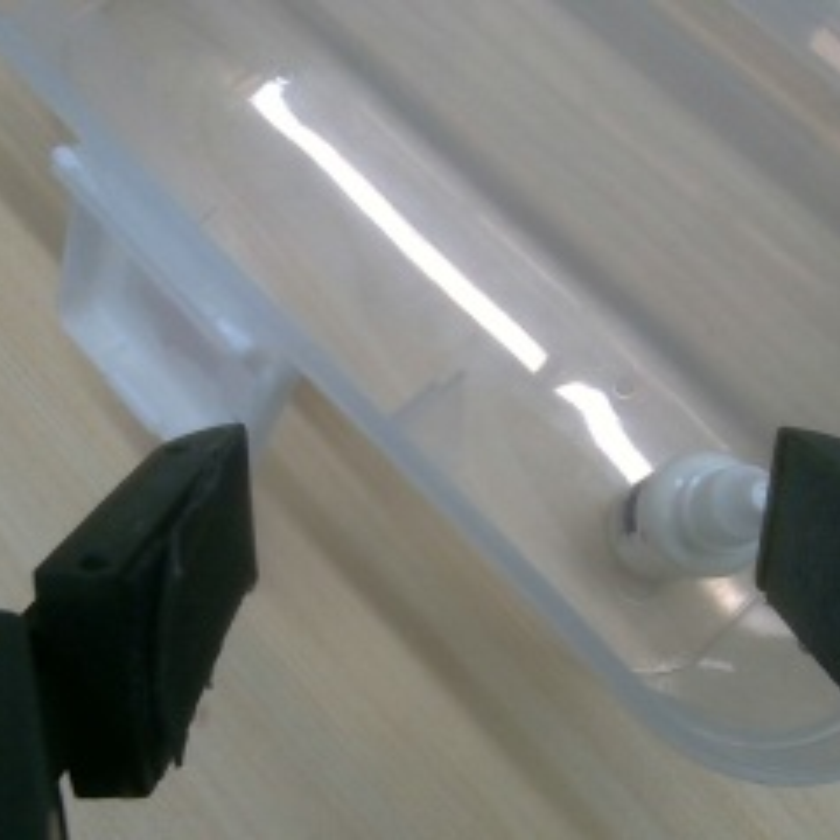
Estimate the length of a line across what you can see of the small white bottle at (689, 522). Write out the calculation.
Real span ≈ 2.9 cm
Opposite edges: (689, 456), (689, 575)
Span in pixels = 575 − 456 = 119 px
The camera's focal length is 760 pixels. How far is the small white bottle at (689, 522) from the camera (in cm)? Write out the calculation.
Distance = focal length × real span ÷ span in pixels = 760 × 2.9 ÷ 119 = 18.5 cm
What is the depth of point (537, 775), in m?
0.22
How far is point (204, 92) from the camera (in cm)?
27.2
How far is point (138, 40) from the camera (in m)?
0.28
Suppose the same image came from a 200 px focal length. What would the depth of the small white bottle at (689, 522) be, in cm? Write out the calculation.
Distance = focal length × real span ÷ span in pixels = 200 × 2.9 ÷ 119 = 4.9 cm
